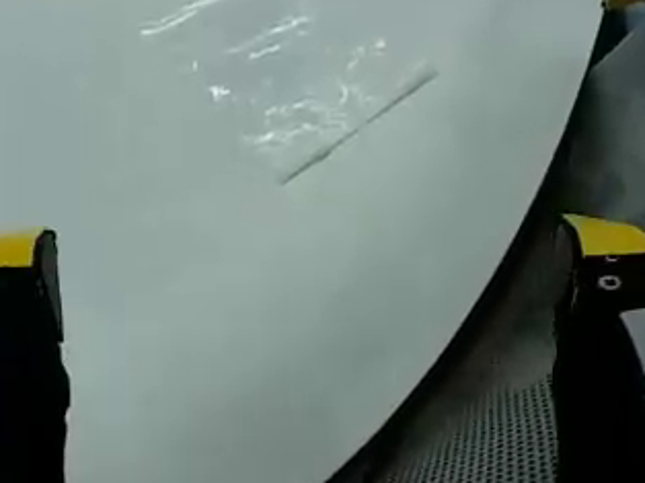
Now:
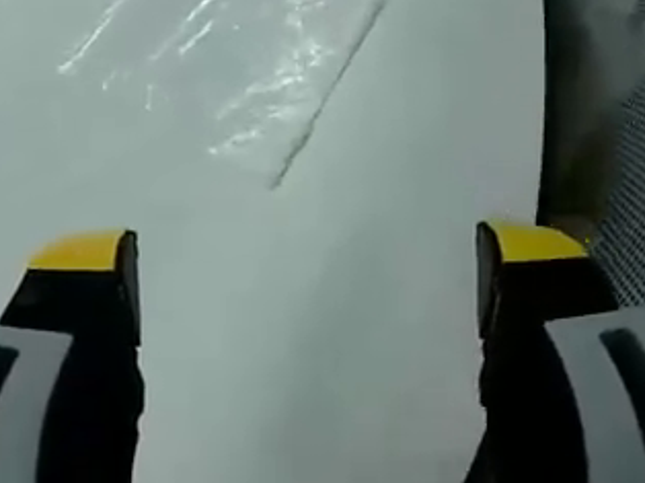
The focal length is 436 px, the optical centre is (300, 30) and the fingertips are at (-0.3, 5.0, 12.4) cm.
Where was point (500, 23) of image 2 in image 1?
[524, 124]
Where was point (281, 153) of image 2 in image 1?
[299, 160]
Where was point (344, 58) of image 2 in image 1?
[381, 106]
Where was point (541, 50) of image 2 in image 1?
[551, 157]
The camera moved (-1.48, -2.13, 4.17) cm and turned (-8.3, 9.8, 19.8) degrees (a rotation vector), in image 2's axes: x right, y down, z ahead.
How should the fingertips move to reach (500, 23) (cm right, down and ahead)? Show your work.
In image 1: (524, 124)
Lens distortion: too large to triangulate
Estimated depth ≈ 28.9 cm
Right of the camera ≈ 14.3 cm
Down from the camera ≈ -0.5 cm
Offset = (right, down, depth) - fingertips = (14.3, -0.5, 28.9) - (-0.3, 5.0, 12.4) = (14.6, -5.5, 16.5) cm
Would the fingertips close on that exact spot? no
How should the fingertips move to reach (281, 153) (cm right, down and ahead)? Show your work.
In image 1: (299, 160)
Lens distortion: small
Corrected for the turn = (299, 160) rotated by (8.3, -9.8, -19.8) degrees = (259, 101)
Parallax in y = 101 - 153 = -52 px
Pixels from centre = 101 - 30 = 71 px
Depth = (focal length × move down - pixels from centre × move ahead) / parallax = (436 × (-2.13) - 71 × 4.17) / (-52) = (-928.68 - 296.07) / (-52) = -1224.75 / (-52) = 23.6 cm
Right of the camera ≈ -1.1 cm
Down from the camera ≈ 6.8 cm
Offset = (right, down, depth) - fingertips = (-1.1, 6.8, 23.6) - (-0.3, 5.0, 12.4) = (-0.8, 1.8, 11.2) cm
Would the fingertips close on that exact spot? no
